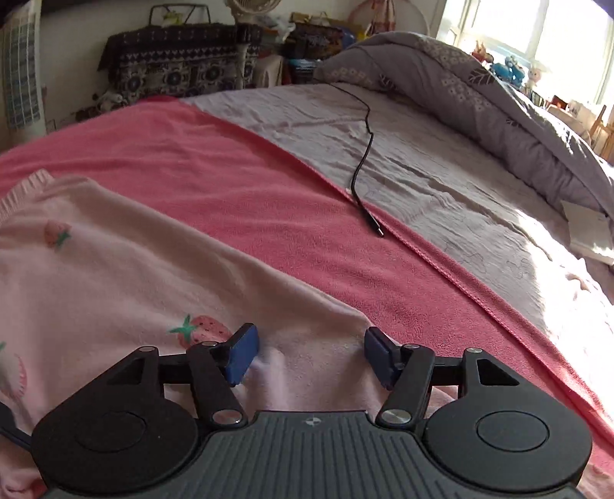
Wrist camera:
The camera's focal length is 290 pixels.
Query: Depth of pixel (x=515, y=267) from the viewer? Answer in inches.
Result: Its depth is about 11.2 in.
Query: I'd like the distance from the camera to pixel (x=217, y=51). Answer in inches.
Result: Roughly 40.1 in from the viewpoint.
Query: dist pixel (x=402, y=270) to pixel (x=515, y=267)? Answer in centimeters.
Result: I get 17.7 cm.
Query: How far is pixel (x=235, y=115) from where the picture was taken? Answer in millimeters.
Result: Close to 470 mm.
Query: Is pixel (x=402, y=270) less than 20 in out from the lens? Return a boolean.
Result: true
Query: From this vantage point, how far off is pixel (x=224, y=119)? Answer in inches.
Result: It's roughly 17.5 in from the lens.
